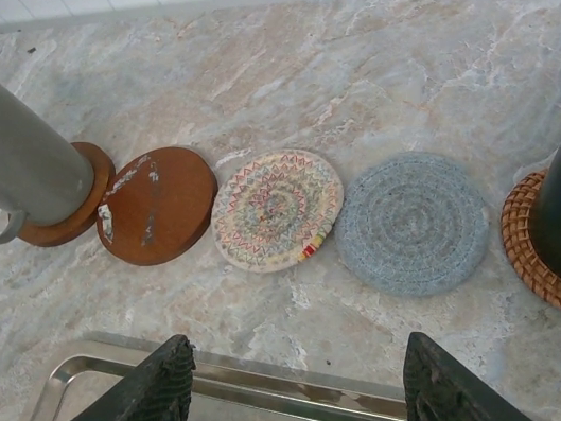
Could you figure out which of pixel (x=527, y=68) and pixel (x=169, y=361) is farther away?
pixel (x=527, y=68)
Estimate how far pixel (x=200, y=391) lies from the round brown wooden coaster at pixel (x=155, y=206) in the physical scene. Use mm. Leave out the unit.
153
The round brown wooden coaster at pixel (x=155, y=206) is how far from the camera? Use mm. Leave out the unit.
349
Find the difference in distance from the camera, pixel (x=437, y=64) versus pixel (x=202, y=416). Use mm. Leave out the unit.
78
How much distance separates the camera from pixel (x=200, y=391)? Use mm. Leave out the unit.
276
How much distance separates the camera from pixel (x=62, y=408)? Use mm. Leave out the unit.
301
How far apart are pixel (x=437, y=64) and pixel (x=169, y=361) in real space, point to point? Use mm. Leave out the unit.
344
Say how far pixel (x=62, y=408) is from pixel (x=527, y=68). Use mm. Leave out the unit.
437
